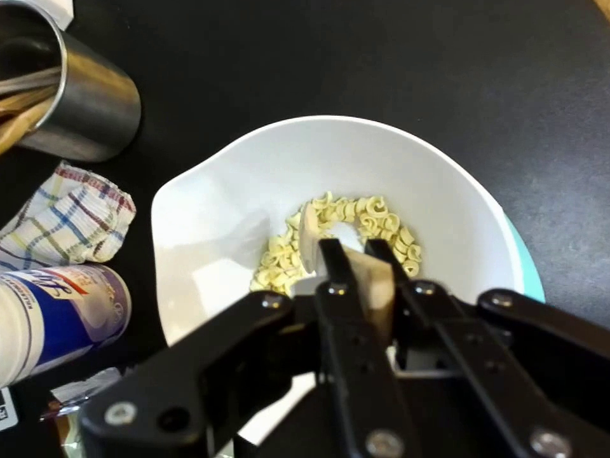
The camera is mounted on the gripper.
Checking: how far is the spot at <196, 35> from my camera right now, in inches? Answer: 23.1 in.
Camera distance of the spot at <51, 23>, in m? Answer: 0.428 m.
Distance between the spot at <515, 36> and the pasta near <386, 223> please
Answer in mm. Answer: 268 mm.
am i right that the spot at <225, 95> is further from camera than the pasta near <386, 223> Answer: Yes.
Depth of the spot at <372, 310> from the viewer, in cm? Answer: 14.1 cm.
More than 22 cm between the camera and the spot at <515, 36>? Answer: Yes.
